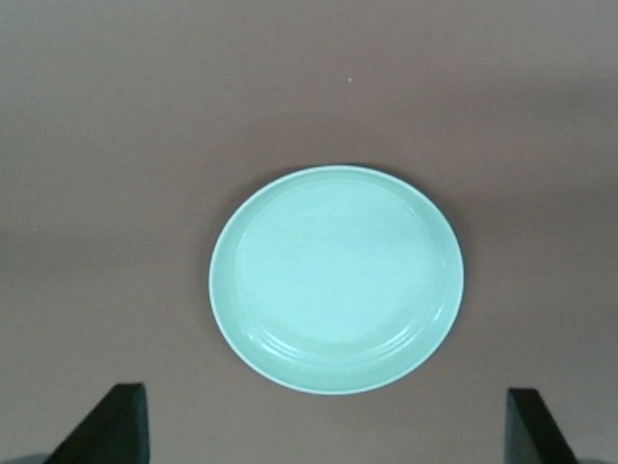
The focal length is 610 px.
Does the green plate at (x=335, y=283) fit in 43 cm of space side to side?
yes
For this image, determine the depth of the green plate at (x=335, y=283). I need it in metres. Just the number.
0.500
